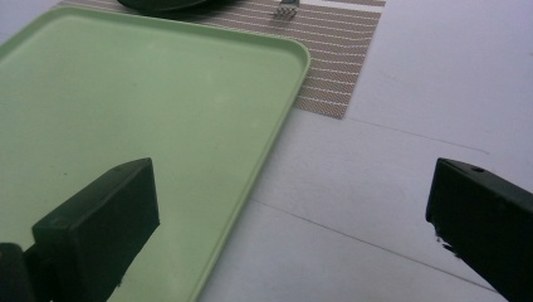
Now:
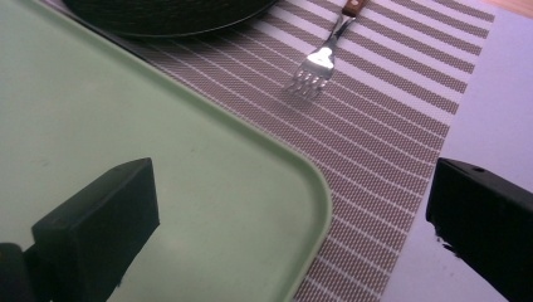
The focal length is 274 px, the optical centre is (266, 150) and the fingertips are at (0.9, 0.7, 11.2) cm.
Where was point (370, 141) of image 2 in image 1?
[329, 31]
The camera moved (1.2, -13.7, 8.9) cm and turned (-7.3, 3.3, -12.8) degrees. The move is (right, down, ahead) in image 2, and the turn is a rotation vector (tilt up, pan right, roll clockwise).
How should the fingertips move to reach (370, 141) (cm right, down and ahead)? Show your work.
In image 1: (329, 31)
Lens distortion: small
Corrected for the turn = (329, 31) rotated by (7.3, -3.3, 12.8) degrees = (346, 6)
Disparity in y = 6 - 141 = -135 px
Pixels from centre = 6 - 150 = -144 px
Depth = (focal length · move down - pixels from centre · move ahead) / disparity = (274 · (-13.7) - (-144) · 8.9) / (-135) = (-3753.8 - (-1281.6)) / (-135) = -2472.2 / (-135) = 18.3 cm
Right of the camera = (x - centre x) · depth / focal length = (370 - 266) · 18.3 / 274 = 6.9 cm
Down from the camera = (y - centre y) · depth / focal length = (141 - 150) · 18.3 / 274 = -0.6 cm
Offset = (right, down, depth) - fingertips = (6.9, -0.6, 18.3) - (0.9, 0.7, 11.2) = (6.0, -1.3, 7.1) cm
Between the fingers? no
